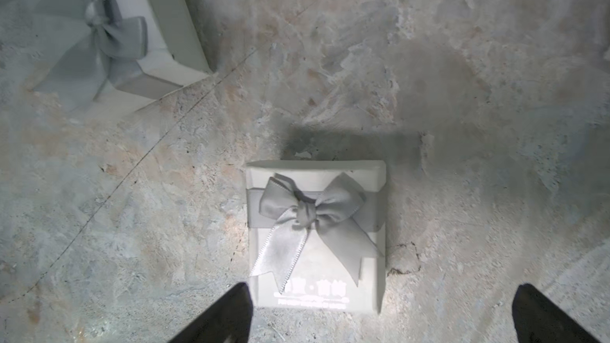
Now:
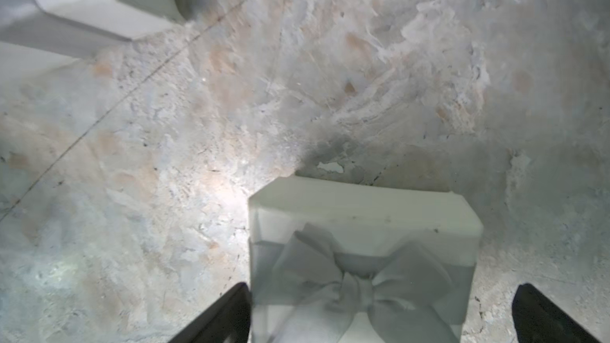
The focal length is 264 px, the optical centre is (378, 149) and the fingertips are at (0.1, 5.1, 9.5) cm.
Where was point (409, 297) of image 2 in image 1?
[338, 212]
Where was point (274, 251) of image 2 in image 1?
[259, 192]
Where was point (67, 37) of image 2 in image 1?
[152, 87]
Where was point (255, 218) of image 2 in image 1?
[248, 175]
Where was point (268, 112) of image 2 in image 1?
[262, 123]
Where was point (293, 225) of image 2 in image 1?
[269, 175]
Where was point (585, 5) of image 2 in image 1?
[452, 35]
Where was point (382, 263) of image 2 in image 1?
[322, 193]
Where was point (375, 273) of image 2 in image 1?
[317, 199]
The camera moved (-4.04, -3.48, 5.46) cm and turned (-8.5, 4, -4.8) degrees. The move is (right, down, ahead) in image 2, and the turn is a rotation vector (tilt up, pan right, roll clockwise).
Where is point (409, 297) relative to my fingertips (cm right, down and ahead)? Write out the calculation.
Same point in image 1: (338, 212)
Lens distortion: small
Corrected for the turn = (338, 212) rotated by (8.5, -4, 4.8) degrees = (317, 168)
Parallax in y = 168 − 297 = -129 px
Pixels from centre = 168 − 149 = 19 px
Depth = (focal length × move down − pixels from centre × move ahead) / parallax = (264 × (-3.48) − 19 × 5.46) / (-129) = (-918.72 − 103.74) / (-129) = -1022.46 / (-129) = 7.9 cm
Right of the camera ≈ 0.9 cm
Down from the camera ≈ 4.1 cm
Offset = (right, down, depth) − fingertips = (0.9, 4.1, 7.9) − (0.1, 5.1, 9.5) = (0.8, -1.0, -1.6) cm
Is that point where the fingertips would close? maybe
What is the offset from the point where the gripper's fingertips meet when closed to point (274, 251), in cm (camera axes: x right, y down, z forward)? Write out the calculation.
Same point in image 1: (259, 192)
Lens distortion: small
Corrected for the turn = (259, 192) rotated by (8.5, -4, 4.8) degrees = (236, 142)
Parallax in y = 142 − 251 = -109 px
Pixels from centre = 142 − 149 = -7 px
Depth = (focal length × move down − pixels from centre × move ahead) / parallax = (264 × (-3.48) − (-7) × 5.46) / (-109) = (-918.72 − (-38.22)) / (-109) = -880.5 / (-109) = 8.1 cm
Right of the camera ≈ -3.2 cm
Down from the camera ≈ 2.9 cm
Offset = (right, down, depth) − fingertips = (-3.2, 2.9, 8.1) − (0.1, 5.1, 9.5) = (-3.3, -2.2, -1.4) cm
Is that point where the fingertips would close? no
